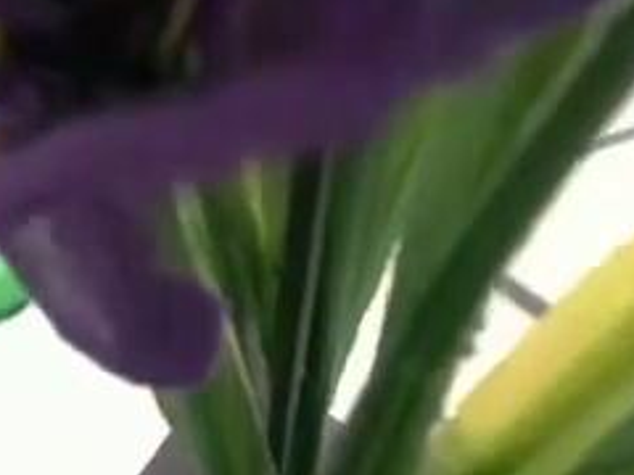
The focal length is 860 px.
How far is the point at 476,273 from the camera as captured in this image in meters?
0.071

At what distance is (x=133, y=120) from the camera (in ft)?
0.220

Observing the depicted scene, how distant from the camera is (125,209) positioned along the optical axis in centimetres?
6.8

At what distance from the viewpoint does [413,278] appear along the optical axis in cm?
7.1

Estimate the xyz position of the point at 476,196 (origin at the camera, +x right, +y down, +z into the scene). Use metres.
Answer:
(0.012, -0.003, 0.070)

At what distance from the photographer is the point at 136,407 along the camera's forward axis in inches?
21.96

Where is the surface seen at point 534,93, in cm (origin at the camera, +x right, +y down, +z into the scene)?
(1.6, -1.1, 6.8)

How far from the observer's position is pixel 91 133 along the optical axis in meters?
0.066

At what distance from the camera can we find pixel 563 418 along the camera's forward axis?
0.073 meters

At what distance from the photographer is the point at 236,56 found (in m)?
0.067

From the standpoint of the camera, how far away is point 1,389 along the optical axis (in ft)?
1.875
